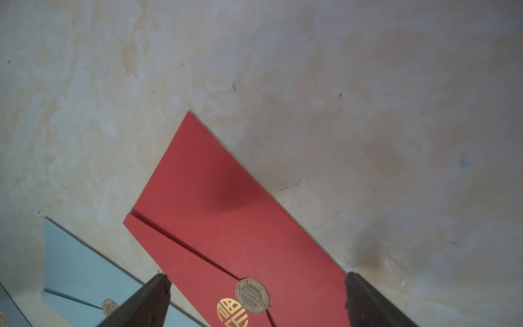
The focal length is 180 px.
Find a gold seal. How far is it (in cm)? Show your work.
Pixel: (251, 292)
Opposite edges: (240, 280), (264, 311)
Apparent span = √((264 − 240)² + (311 − 280)²) = 39 px
Real span ≈ 2.6 cm
Distance from the camera = focal length × real span ÷ apparent span = 180 × 2.6 ÷ 39 = 12.0 cm
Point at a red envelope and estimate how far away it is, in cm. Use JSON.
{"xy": [213, 228], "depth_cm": 13.0}
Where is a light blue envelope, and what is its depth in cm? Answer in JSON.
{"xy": [82, 279], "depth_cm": 19.1}
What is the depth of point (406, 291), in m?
0.10
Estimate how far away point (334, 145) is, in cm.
9.8
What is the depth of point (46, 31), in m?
0.15
